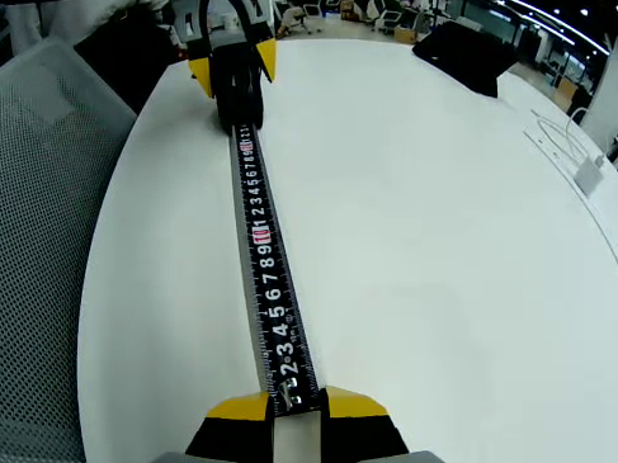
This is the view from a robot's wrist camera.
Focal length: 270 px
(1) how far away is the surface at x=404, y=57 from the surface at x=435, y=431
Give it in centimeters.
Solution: Roughly 63.3 cm in a straight line.
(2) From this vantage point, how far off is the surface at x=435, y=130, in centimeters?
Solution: The camera is 27.5 cm from the surface at x=435, y=130.
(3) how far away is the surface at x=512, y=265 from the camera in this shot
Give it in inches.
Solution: Roughly 6.6 in.
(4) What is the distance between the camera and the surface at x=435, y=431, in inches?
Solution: Roughly 4.0 in from the viewpoint.
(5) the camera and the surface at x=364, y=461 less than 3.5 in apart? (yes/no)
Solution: yes
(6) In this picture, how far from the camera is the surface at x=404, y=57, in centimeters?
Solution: 47.6 cm or so.
